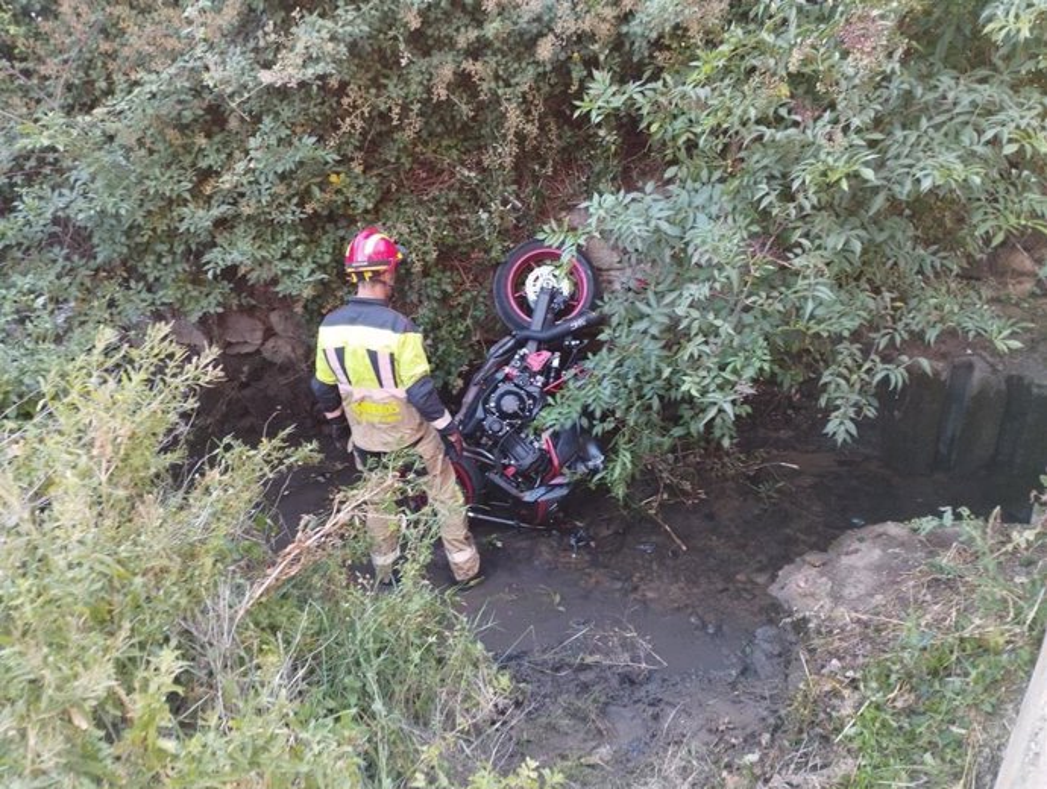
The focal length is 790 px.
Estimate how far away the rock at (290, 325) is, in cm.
572.7
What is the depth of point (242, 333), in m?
5.727
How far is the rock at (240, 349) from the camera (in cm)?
578.9
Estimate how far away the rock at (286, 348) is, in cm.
585.9
